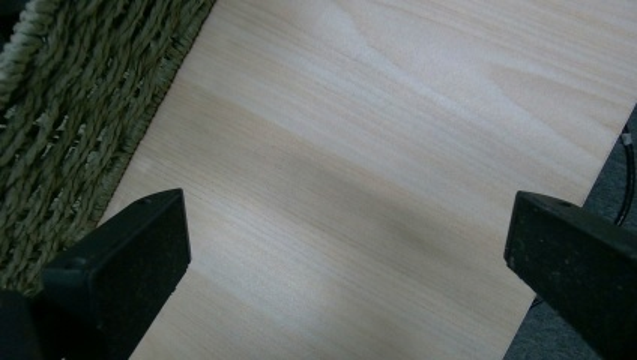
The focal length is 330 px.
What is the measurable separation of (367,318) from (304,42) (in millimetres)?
132

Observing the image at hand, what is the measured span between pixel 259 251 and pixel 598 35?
0.578 ft

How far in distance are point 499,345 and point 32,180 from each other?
0.646 feet

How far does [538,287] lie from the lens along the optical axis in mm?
80

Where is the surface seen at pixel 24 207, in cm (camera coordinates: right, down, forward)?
(-11.3, 1.1, 12.5)

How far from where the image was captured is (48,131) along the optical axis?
4.65 inches

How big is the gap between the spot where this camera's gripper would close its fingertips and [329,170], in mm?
41

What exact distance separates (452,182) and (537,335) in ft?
2.563

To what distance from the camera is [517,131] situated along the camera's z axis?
0.141 meters

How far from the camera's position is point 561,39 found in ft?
0.461

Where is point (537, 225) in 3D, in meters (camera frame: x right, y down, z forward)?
(0.053, 0.011, 0.079)

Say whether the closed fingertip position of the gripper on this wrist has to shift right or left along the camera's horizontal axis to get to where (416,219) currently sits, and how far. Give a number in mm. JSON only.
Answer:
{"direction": "right", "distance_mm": 35}

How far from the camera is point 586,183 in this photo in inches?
5.32

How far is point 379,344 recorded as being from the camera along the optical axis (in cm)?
14.3

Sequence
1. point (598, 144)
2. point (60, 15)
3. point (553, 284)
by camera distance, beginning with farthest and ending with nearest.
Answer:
1. point (598, 144)
2. point (60, 15)
3. point (553, 284)

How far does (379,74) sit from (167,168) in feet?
0.372

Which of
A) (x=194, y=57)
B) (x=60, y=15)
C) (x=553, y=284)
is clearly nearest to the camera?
(x=553, y=284)

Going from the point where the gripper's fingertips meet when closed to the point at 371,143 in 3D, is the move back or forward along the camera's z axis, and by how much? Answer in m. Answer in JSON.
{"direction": "forward", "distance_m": 0.037}

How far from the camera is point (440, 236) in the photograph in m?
0.142

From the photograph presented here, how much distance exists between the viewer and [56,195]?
135 millimetres

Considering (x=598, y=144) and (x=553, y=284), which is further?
(x=598, y=144)

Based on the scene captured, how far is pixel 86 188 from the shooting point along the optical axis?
0.483 ft

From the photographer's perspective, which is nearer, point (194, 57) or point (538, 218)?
point (538, 218)

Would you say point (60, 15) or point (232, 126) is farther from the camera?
point (232, 126)

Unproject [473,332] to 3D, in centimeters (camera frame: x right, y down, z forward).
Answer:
(6.6, 6.5, 13.8)

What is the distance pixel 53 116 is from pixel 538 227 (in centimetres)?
15.7

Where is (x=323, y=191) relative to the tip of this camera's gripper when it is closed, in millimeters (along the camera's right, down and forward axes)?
(-6, -1, 39)
